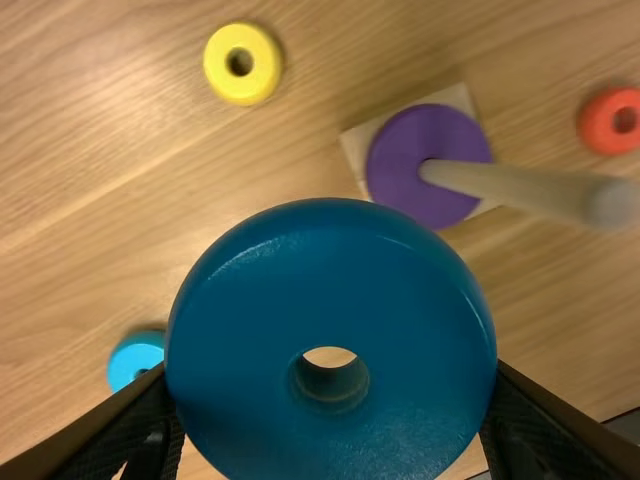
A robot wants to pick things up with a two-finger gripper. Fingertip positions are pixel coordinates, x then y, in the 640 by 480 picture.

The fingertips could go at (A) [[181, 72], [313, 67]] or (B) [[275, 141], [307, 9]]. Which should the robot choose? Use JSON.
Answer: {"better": "A", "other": "slips"}

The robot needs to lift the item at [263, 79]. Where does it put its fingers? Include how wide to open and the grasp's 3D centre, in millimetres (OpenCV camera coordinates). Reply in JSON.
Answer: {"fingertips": [[210, 107], [285, 28]], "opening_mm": 69, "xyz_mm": [-49, -109, 250]}

